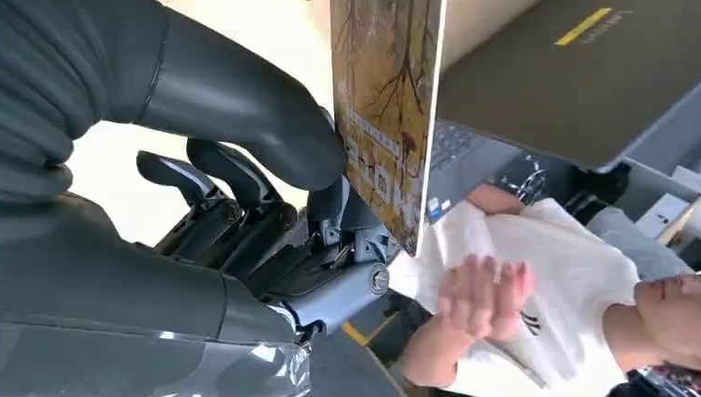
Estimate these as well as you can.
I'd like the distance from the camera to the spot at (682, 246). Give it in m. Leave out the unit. 2.650
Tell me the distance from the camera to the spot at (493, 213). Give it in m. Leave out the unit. 1.012
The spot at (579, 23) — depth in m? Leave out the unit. 0.423
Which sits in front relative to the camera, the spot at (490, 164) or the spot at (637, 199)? spot at (490, 164)
